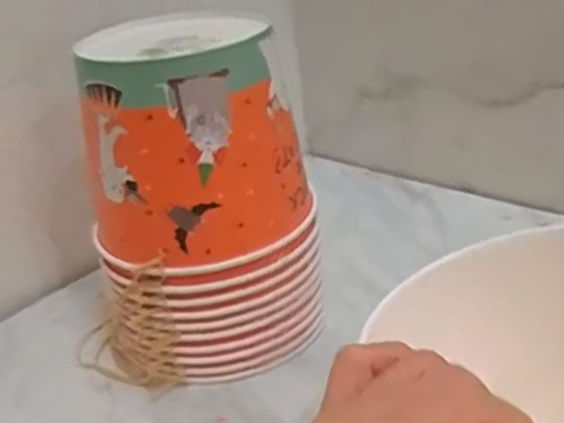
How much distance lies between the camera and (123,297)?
0.48m

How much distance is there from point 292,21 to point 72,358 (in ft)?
1.46

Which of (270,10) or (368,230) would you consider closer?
(368,230)

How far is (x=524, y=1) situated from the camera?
0.85m

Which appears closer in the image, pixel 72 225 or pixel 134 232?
pixel 134 232

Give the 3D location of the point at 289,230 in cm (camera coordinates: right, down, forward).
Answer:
(0.5, 1.3, 48.4)

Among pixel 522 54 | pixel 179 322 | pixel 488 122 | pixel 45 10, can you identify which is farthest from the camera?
pixel 522 54

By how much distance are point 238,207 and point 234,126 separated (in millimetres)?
52

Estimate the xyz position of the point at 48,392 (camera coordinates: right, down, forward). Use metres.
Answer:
(-0.162, 0.125, 0.499)

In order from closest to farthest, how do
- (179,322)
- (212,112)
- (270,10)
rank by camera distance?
(212,112)
(179,322)
(270,10)

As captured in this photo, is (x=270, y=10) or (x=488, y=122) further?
(x=270, y=10)

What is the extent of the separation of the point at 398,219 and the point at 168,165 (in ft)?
0.98

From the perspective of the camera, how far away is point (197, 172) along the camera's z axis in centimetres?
44.3

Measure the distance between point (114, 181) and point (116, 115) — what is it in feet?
0.14

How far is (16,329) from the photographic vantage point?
59.1cm

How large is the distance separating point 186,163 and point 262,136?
0.05 meters

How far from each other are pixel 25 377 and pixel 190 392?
12.2cm

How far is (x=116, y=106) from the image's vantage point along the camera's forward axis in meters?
0.44

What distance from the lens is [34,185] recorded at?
0.59 metres

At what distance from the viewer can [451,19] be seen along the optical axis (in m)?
0.86

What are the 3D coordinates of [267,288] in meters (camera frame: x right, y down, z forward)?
(-0.010, 0.052, 0.485)

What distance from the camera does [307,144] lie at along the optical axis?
2.818 ft

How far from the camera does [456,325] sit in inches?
13.71
